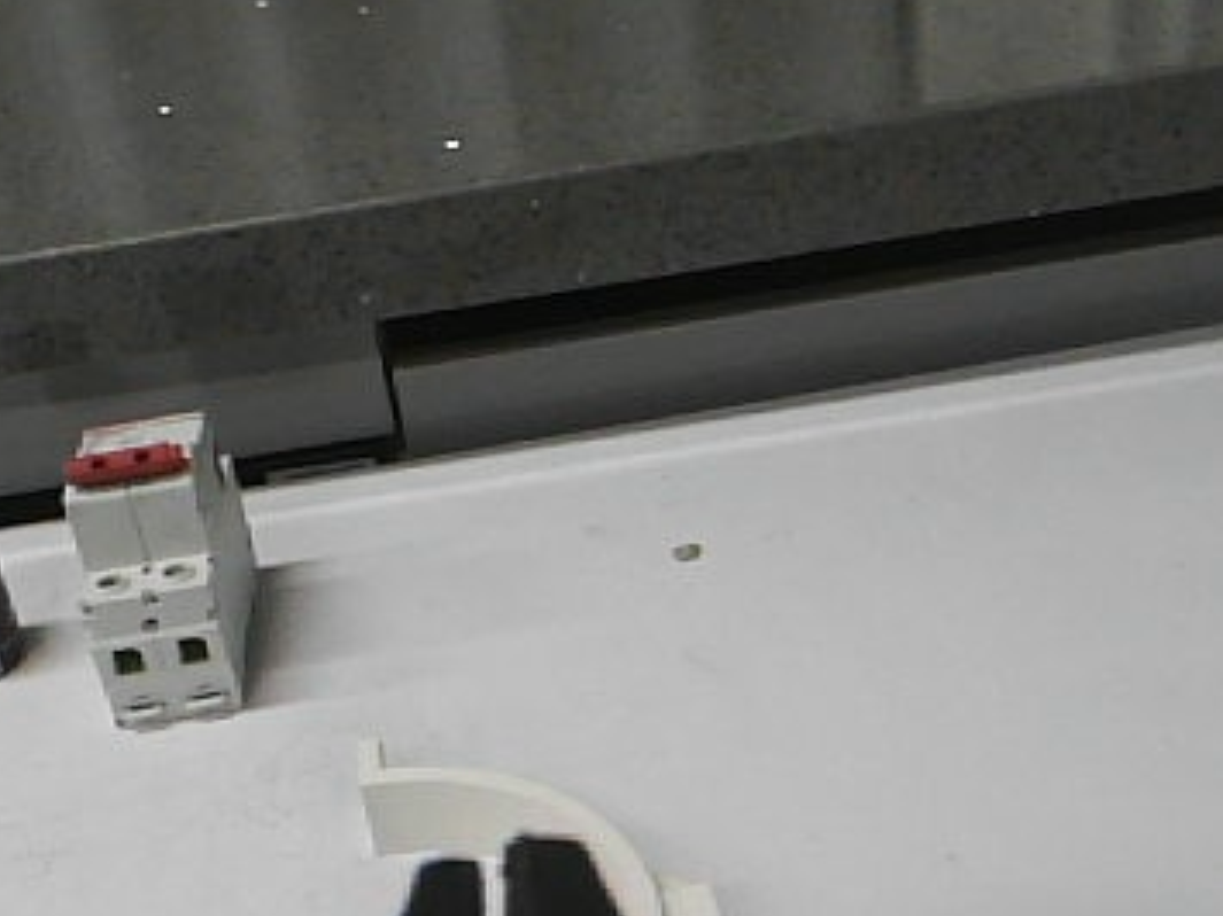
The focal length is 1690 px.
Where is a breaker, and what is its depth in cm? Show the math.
Location: (156, 504)
Edges: (141, 421), (188, 713)
Size in the image = √((188 − 141)² + (713 − 421)²) = 296 px
True size ≈ 8.1 cm
Depth = focal length × true size ÷ size in the image = 1690 × 8.1 ÷ 296 = 46.2 cm
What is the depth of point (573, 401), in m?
0.582
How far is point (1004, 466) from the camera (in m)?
0.518
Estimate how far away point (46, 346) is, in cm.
54.7
